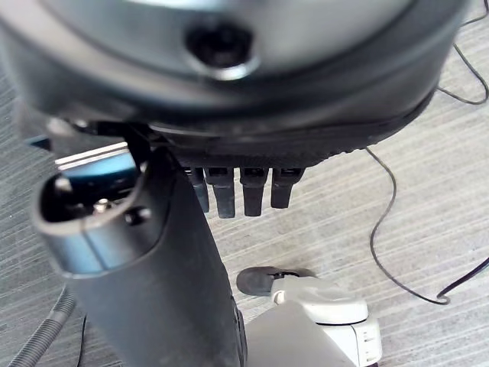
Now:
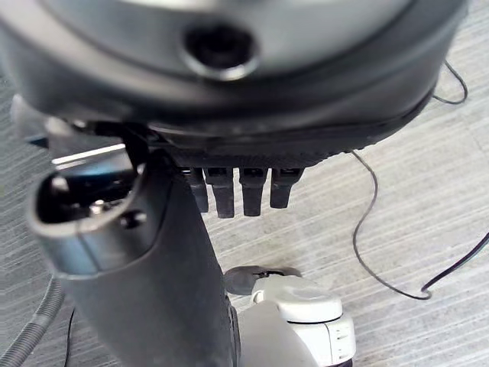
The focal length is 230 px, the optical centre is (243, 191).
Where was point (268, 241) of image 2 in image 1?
[283, 241]
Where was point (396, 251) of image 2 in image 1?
[415, 254]
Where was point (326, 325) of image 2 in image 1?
[353, 327]
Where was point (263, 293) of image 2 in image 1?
[284, 293]
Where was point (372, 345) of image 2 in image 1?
[389, 350]
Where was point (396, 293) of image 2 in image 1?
[415, 297]
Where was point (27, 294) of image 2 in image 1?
[42, 291]
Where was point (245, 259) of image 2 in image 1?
[259, 260]
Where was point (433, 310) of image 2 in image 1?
[453, 314]
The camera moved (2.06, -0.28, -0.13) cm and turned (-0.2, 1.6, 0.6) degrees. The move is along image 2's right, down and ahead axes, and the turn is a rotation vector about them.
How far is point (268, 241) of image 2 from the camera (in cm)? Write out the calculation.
In image 1: (283, 241)
Lens distortion: small
Corrected for the turn = (283, 241) rotated by (0.2, -1.6, -0.6) degrees = (277, 240)
Parallax in x = 277 - 268 = 9 px, too small to triangulate
Depth by eye ≈ 55.5 cm
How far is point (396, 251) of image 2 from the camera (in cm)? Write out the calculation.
In image 1: (415, 254)
Lens distortion: small
Corrected for the turn = (415, 254) rotated by (0.2, -1.6, -0.6) degrees = (406, 250)
Parallax in x = 406 - 396 = 10 px
Pixels from centre = 406 - 243 = 163 px
Depth = (focal length * move right - pixels from centre * move ahead) / parallax = (230 * 2.06 - 163 * (-0.13)) / 10 = (473.8 - (-21.19)) / 10 = 494.99 / 10 = 49.5 cm
